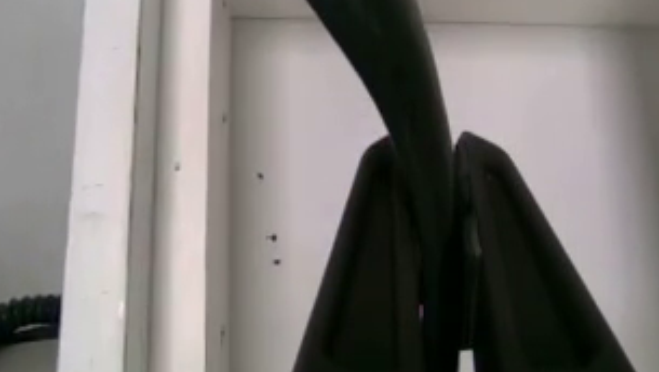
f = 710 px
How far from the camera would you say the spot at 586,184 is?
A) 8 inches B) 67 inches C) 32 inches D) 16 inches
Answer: D
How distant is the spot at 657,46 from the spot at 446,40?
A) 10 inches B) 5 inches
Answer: B
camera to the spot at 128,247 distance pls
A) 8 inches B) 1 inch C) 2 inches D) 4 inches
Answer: A
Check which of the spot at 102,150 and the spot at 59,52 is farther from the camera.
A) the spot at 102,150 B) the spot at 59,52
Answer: B
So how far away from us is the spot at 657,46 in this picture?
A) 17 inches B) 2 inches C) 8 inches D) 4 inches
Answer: A
